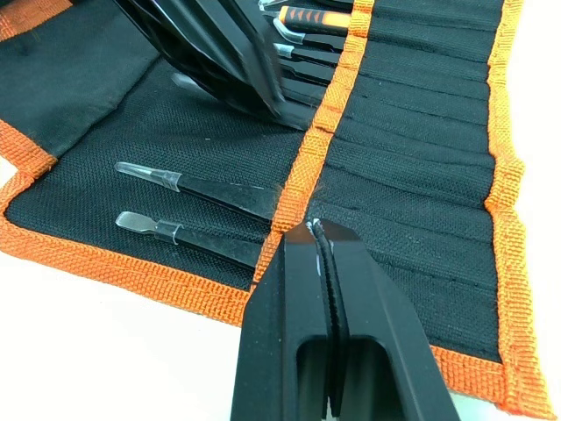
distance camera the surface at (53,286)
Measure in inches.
3.9 in
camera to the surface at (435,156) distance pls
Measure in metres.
0.118 m
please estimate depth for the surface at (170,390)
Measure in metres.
0.086 m
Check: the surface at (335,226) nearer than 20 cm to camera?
yes
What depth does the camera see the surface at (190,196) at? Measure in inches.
4.4 in
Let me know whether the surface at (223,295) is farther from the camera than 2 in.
yes
